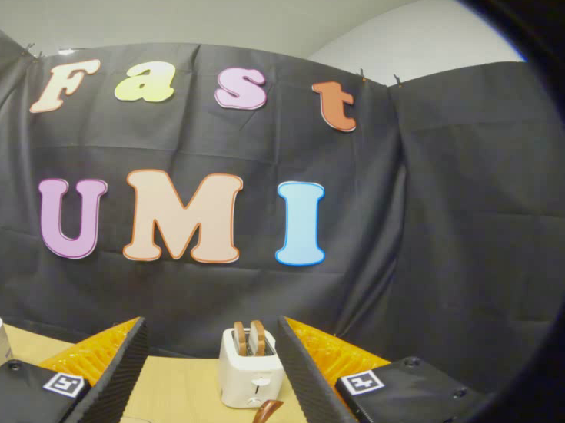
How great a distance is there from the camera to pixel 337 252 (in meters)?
0.835

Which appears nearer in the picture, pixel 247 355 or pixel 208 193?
pixel 247 355

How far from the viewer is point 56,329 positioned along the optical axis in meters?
0.491

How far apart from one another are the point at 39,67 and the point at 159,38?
1383 millimetres

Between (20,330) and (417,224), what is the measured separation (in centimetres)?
144.6

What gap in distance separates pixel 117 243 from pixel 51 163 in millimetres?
433

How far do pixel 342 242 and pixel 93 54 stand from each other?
137.8cm

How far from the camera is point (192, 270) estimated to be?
69.8 cm

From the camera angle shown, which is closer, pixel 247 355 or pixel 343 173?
pixel 247 355

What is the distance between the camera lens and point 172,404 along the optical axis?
1.100 feet

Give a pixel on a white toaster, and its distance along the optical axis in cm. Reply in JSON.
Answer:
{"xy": [247, 380], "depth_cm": 36.4}

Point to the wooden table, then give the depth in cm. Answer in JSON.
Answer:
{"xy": [183, 400], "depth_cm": 36.3}

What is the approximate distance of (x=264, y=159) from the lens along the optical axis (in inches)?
32.39

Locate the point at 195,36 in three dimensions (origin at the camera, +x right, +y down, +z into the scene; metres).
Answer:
(-0.638, -1.902, 1.670)

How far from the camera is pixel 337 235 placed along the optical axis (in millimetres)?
852

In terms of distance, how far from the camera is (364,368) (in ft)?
0.274

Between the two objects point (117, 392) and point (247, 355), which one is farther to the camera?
point (247, 355)

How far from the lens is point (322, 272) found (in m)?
0.810

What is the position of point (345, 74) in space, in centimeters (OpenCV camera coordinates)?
(36.5, -74.5, 101.8)
